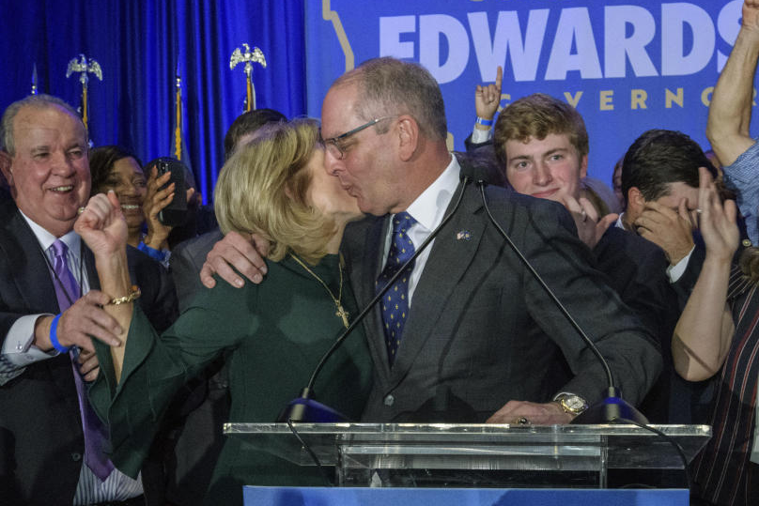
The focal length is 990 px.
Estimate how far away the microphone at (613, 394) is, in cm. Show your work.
Edge pixels: (476, 184), (626, 423)
Physical span across the line of sight ≈ 44.7 cm
Apparent span = √((626 - 476)² + (423 - 184)²) = 282 px
Depth = focal length · physical span / apparent span = 990 · 44.7 / 282 = 156.9 cm
